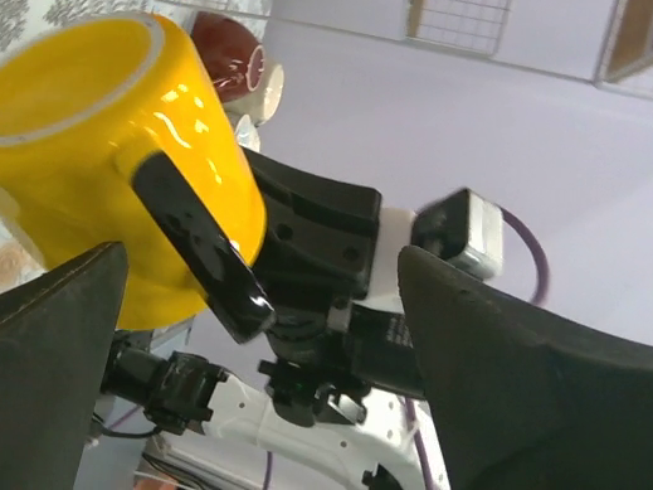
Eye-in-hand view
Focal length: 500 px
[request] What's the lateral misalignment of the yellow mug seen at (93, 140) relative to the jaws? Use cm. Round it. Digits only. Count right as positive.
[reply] -4
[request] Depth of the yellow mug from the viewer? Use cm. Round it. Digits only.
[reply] 13
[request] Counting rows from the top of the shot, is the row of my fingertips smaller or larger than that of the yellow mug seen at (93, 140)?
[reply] larger
